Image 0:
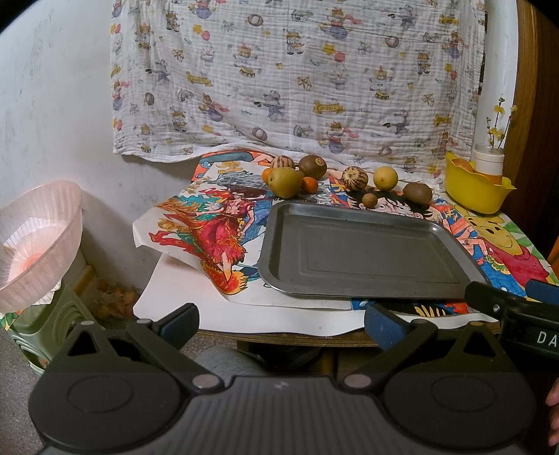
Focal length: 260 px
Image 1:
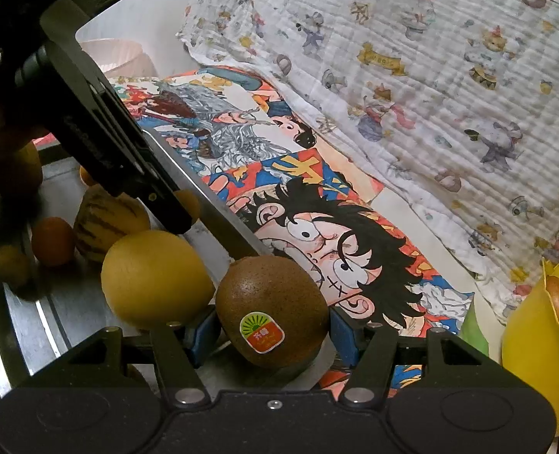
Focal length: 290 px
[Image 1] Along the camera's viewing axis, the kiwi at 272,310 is 12.1 centimeters out.
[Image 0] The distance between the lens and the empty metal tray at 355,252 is 32.8 centimeters.
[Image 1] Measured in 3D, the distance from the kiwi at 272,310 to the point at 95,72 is 18.9 centimeters.
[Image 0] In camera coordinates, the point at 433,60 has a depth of 42.7 centimeters.
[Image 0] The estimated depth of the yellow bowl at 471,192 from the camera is 47.1 centimeters.
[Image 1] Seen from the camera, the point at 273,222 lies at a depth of 25.6 centimeters.
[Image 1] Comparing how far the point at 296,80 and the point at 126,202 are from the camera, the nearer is the point at 126,202.
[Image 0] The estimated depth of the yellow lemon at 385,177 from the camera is 50.4 centimeters.
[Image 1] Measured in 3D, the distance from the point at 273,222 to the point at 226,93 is 26.3 centimeters.
